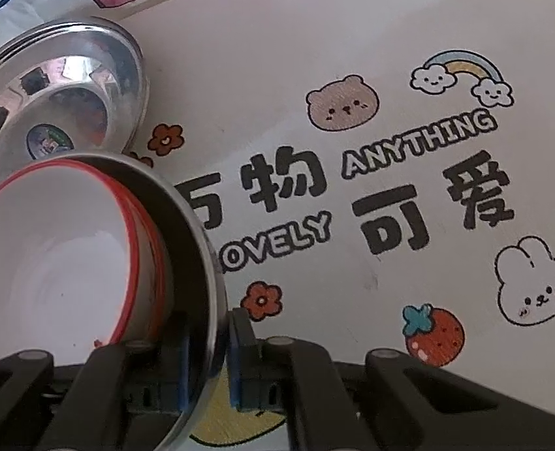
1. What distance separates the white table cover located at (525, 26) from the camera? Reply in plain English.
By my estimate, the white table cover located at (525, 26) is 25.3 centimeters from the camera.
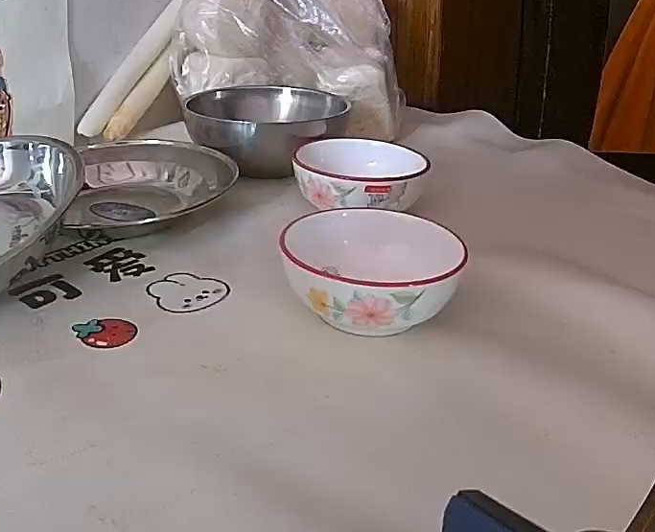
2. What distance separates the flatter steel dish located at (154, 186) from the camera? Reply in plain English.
By my estimate, the flatter steel dish located at (154, 186) is 48.4 centimeters from the camera.
